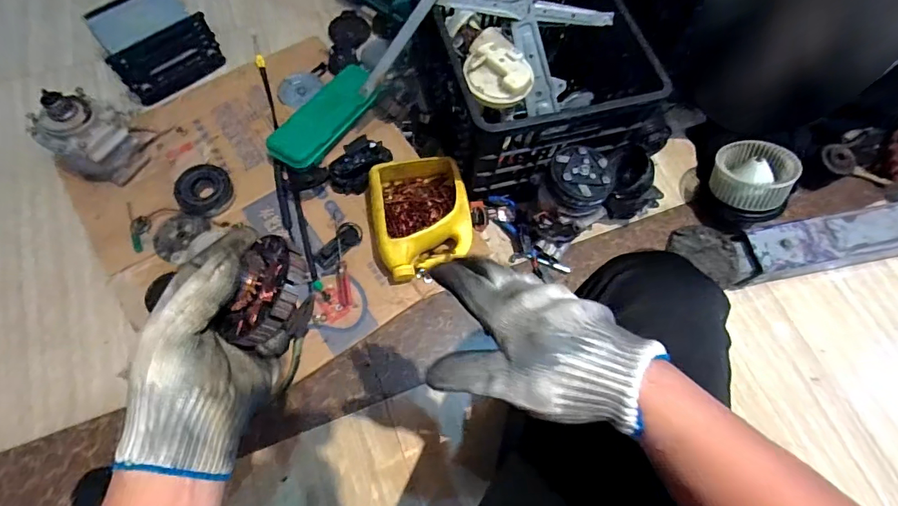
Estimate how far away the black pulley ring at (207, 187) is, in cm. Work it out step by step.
Edge pixels: (173, 190), (234, 190)
Real size: about 12.1 cm
Size in pixels = 234 - 173 = 61 px
Focal length: about 450 px
Depth = focal length * real size / size in pixels = 450 * 12.1 / 61 = 89.3 cm
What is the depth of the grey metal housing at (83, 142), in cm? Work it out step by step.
Edge pixels: (39, 100), (149, 161)
Real size: about 23.7 cm
Size in pixels = sqrt((149 - 39)^2 + (161 - 100)^2) = 126 px
Depth = focal length * real size / size in pixels = 450 * 23.7 / 126 = 84.6 cm
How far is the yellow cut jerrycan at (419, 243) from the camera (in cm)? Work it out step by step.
Edge pixels: (410, 160), (410, 280)
Real size: about 23.1 cm
Size in pixels = 280 - 160 = 120 px
Depth = focal length * real size / size in pixels = 450 * 23.1 / 120 = 86.6 cm
